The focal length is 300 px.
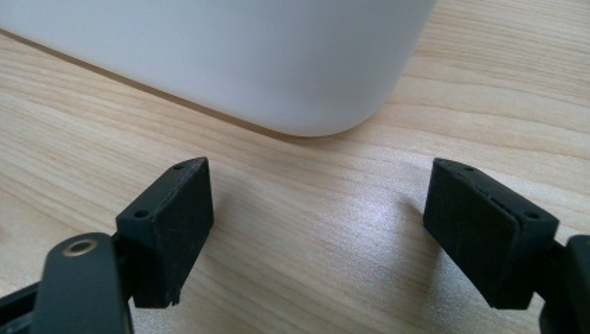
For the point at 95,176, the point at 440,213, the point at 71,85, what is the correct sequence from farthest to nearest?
the point at 71,85 > the point at 95,176 > the point at 440,213

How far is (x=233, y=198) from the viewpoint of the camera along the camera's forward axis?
107 mm

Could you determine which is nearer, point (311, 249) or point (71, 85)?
point (311, 249)

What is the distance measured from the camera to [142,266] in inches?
2.22

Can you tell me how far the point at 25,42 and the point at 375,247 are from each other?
18.1cm

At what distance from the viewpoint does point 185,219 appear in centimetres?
6.7

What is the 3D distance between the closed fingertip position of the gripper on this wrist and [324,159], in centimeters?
1.0

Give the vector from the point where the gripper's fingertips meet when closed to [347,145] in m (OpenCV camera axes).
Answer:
(0.012, -0.015, 0.006)

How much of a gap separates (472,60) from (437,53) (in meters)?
0.016

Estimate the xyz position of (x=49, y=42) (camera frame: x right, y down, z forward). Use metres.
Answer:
(-0.100, -0.051, 0.122)

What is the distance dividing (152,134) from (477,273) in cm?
11.7

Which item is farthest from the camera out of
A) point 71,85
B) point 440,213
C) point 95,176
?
point 71,85

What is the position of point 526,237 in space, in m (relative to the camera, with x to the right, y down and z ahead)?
(0.047, 0.014, 0.060)

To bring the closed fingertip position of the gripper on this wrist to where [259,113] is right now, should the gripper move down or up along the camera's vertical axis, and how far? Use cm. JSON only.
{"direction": "up", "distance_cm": 2.4}

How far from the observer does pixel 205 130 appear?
120 millimetres

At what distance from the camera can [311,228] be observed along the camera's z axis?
4.03 inches

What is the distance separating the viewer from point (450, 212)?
8.1 cm

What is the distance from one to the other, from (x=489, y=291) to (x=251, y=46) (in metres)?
0.082

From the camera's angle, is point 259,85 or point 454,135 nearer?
point 259,85

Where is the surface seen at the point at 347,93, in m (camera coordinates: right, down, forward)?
(0.016, -0.022, 0.090)

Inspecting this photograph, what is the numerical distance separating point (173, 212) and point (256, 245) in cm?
4.4

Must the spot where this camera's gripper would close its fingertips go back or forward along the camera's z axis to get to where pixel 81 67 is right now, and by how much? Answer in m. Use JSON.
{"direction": "forward", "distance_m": 0.023}

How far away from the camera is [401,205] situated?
0.107 m

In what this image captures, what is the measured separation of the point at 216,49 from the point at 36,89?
0.100m

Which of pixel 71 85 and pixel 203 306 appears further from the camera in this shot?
pixel 71 85

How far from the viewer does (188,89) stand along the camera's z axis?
0.107m

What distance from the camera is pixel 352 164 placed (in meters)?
0.114
